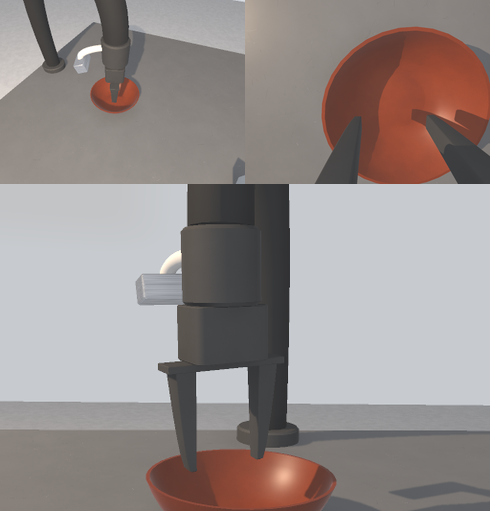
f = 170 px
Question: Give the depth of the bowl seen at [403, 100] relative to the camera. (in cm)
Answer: 20.0 centimetres

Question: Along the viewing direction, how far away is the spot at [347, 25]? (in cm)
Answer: 17.7 centimetres

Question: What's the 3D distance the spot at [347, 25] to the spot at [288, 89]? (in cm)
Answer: 9.9 centimetres

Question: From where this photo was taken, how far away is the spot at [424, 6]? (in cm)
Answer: 17.5 centimetres

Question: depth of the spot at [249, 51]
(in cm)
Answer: 18.1 centimetres

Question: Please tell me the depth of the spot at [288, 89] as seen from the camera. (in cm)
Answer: 19.4 centimetres

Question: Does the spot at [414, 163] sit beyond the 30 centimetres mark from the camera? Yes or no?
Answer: no

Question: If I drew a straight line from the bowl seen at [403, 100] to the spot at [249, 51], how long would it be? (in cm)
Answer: 18.0 centimetres

